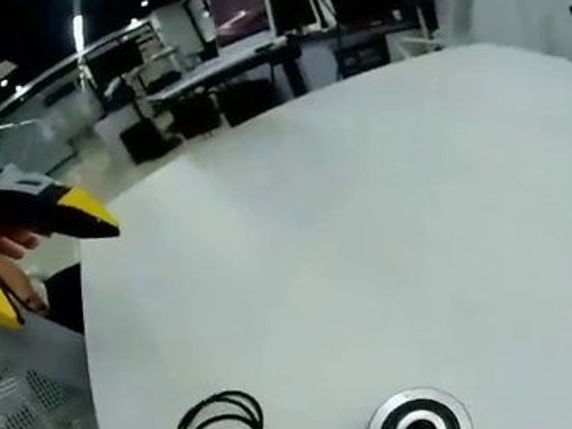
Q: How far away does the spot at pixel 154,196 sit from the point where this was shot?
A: Around 39.6 centimeters
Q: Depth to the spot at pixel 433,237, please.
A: Around 19.7 centimeters
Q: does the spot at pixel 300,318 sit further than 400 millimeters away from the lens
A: No
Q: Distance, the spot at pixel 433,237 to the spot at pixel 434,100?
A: Around 26.8 centimeters
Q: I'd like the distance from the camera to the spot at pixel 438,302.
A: Around 15.8 centimeters
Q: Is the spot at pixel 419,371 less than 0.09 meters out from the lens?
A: No
